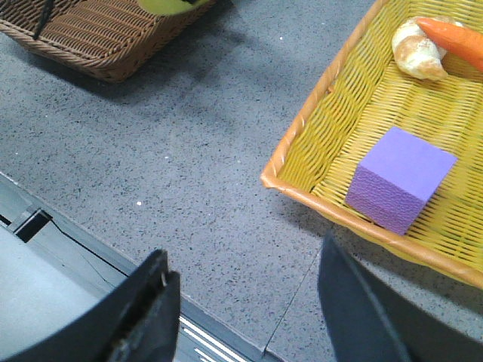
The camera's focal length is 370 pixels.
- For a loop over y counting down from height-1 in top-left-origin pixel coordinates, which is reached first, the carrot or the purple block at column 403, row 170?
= the purple block
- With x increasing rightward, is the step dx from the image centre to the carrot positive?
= yes
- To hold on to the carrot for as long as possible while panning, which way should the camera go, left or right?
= right
